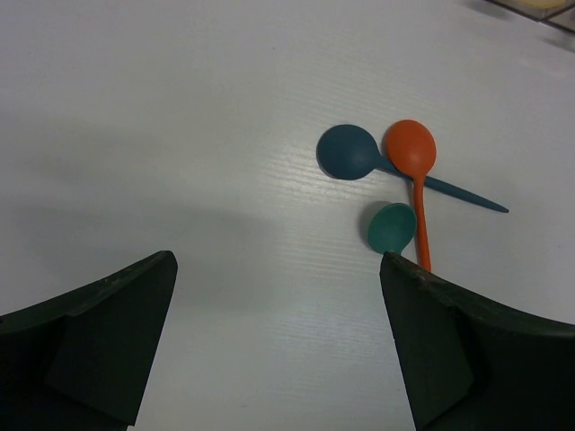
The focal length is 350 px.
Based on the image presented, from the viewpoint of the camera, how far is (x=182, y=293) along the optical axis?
0.840 feet

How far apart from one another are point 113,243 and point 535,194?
34.5 centimetres

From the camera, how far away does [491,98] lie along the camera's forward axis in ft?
0.935

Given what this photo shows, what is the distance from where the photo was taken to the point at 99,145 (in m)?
0.234

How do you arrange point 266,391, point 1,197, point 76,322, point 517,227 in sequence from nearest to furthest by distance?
point 76,322 < point 1,197 < point 266,391 < point 517,227

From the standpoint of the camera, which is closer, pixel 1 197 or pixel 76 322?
pixel 76 322

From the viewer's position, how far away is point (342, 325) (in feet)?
0.929

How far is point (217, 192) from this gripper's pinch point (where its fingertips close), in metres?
0.118

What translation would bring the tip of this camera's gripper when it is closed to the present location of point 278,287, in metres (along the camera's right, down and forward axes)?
(-0.003, 0.035, 0.120)

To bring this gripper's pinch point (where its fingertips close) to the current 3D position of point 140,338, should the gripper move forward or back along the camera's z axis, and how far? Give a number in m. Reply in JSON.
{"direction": "back", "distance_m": 0.034}

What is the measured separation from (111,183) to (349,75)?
0.613 ft

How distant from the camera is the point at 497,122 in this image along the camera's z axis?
288 millimetres

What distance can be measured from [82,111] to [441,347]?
248 mm

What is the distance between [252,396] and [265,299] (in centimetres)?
8.0

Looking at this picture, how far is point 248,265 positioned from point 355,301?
92 millimetres

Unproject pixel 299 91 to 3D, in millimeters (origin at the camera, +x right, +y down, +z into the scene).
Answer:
(7, -94, 255)

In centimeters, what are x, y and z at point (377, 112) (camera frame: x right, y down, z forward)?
(6.7, -8.2, 26.8)

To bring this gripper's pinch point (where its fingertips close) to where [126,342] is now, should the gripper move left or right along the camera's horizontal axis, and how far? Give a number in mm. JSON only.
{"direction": "left", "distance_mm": 44}

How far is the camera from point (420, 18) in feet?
0.872

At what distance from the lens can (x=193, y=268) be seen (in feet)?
0.837

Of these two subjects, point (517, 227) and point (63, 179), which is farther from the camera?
point (517, 227)

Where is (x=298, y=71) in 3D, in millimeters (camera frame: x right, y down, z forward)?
(6, -108, 253)

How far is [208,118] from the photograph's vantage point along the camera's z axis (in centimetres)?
24.5

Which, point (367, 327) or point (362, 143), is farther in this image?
point (367, 327)

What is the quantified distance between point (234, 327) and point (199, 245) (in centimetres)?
6.9

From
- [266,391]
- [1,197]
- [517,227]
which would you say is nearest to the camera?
[1,197]

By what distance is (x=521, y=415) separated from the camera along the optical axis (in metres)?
0.065
